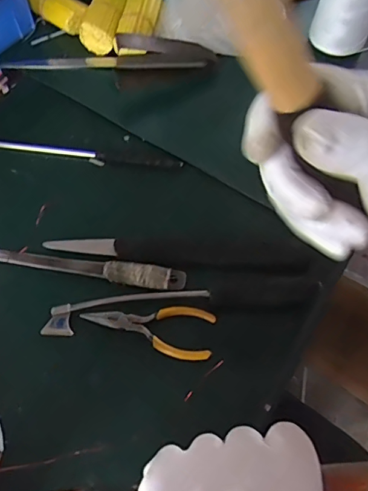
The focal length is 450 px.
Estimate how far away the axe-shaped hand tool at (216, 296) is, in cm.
41.5
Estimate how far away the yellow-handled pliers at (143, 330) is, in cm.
41.2
